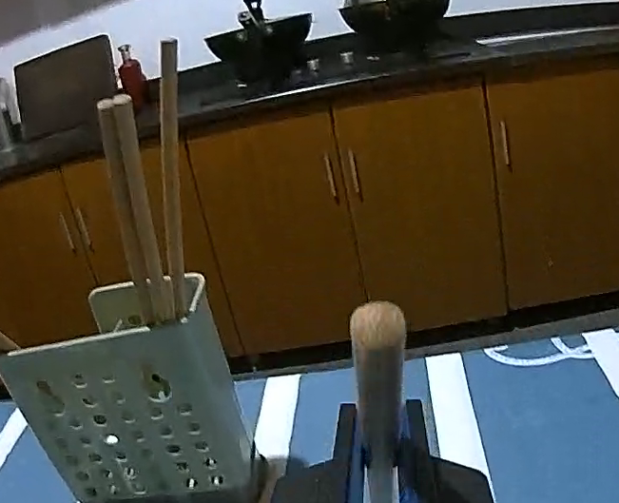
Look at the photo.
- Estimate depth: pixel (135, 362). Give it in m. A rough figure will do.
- About 0.29 m
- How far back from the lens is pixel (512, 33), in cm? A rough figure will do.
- About 175 cm
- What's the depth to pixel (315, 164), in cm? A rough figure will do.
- About 144 cm
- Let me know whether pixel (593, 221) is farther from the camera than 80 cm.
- Yes
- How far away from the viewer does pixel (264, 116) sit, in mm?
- About 1401 mm
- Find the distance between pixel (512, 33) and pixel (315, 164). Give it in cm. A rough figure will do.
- About 87 cm
